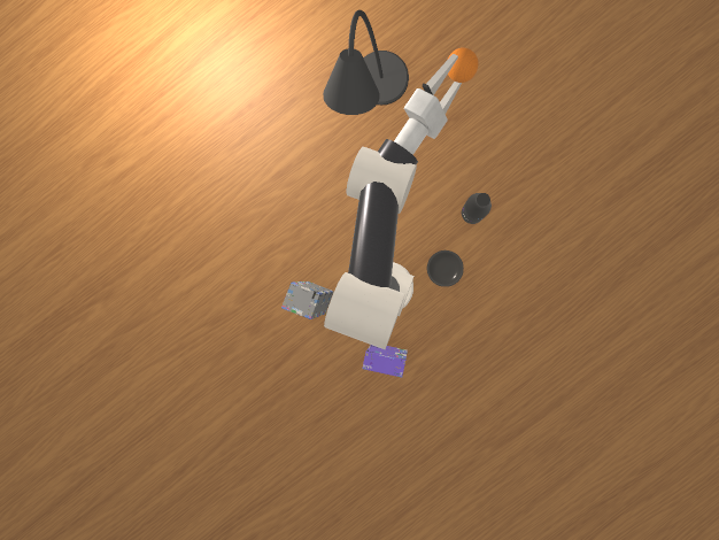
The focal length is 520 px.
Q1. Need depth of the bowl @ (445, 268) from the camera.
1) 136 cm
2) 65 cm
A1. 1

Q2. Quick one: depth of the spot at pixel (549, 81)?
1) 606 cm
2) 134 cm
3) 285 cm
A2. 2

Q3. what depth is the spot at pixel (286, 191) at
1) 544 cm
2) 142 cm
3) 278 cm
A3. 2

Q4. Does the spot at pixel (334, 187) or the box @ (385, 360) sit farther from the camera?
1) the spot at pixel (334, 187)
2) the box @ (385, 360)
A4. 1

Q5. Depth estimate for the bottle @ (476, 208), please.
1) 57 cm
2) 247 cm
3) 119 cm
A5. 3

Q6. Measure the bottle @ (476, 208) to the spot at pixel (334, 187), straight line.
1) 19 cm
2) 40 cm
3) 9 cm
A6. 2

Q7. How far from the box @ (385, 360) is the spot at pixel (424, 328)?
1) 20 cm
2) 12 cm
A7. 1

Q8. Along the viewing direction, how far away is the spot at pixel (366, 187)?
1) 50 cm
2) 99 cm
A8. 2

